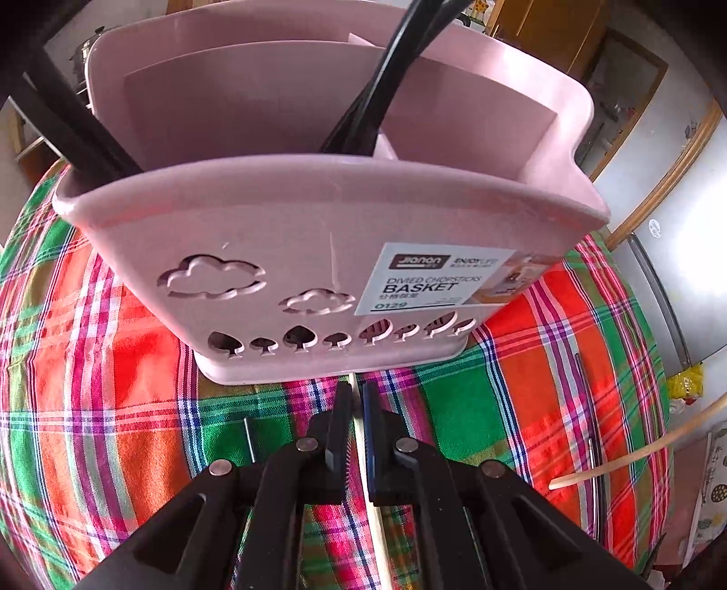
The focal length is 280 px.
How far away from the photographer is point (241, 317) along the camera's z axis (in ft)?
0.248

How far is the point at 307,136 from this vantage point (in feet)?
0.215

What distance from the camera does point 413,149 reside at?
7.7 cm

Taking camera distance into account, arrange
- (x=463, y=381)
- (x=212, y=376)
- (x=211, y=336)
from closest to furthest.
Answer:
1. (x=211, y=336)
2. (x=212, y=376)
3. (x=463, y=381)

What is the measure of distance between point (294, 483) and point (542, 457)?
148mm

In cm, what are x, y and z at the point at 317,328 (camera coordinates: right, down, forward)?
(-1.4, 0.4, 9.1)

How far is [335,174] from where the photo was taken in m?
0.037

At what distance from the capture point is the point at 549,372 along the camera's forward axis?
151 millimetres

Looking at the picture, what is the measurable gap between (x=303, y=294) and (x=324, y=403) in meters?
0.069

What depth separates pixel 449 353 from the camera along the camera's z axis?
14.2 centimetres

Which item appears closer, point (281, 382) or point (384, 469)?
point (384, 469)

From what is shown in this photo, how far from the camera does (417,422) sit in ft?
0.410

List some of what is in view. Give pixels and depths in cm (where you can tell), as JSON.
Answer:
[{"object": "pink basket", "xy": [296, 235], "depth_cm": 4.8}, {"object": "plaid tablecloth", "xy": [522, 385], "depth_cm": 14.4}, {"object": "pale wooden chopstick", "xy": [370, 508]}]

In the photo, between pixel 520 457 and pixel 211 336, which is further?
pixel 520 457

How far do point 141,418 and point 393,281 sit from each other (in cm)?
13.0

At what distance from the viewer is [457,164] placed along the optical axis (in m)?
0.083

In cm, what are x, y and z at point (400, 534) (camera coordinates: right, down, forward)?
(1.9, 10.0, 9.9)

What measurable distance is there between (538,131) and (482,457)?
15.1 cm
